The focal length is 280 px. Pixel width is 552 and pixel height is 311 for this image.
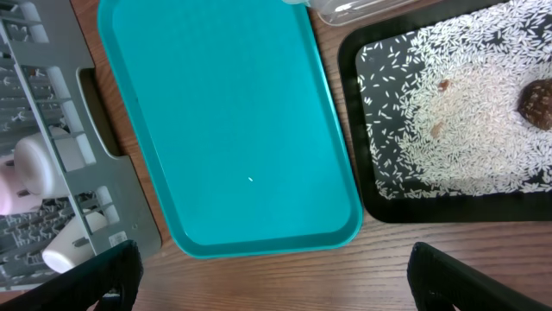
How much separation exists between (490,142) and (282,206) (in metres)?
0.232

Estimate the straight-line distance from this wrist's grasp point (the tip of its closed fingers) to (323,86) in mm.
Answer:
239

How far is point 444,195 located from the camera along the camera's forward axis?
283mm

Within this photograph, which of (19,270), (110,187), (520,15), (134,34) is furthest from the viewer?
(19,270)

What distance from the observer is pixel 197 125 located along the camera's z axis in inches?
15.45

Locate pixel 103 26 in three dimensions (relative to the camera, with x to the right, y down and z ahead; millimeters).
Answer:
(-253, -190, 411)

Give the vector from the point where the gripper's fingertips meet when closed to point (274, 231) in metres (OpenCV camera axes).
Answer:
(0.002, 0.069, 0.284)

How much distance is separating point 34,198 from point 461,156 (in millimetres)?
680

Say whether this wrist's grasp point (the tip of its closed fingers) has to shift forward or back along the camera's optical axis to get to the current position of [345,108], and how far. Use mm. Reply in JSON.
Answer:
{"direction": "forward", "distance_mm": 207}

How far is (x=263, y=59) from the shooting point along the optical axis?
1.085 ft

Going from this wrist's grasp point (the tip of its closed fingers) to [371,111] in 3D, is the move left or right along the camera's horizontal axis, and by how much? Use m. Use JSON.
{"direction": "right", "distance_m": 0.103}

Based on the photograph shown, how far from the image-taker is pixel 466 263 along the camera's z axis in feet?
0.948

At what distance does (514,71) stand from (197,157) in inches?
14.40

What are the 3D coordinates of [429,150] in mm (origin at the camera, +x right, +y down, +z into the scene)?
(156, -4, 279)

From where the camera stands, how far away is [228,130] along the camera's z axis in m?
0.373

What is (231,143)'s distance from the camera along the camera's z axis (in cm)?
37.6

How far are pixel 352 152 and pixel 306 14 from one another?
154 mm

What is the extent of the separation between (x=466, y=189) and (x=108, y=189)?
1.571 ft

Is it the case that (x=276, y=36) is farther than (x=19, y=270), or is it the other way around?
(x=19, y=270)

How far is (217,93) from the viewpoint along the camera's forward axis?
0.367 meters

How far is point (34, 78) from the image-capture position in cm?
37.4

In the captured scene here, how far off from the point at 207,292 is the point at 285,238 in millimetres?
194

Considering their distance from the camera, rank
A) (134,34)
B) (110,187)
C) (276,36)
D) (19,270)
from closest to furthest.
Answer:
(276,36) → (134,34) → (110,187) → (19,270)

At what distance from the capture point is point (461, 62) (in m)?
0.252

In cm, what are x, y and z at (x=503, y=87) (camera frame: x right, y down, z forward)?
(20.2, -5.8, 24.3)

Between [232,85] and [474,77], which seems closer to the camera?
[474,77]
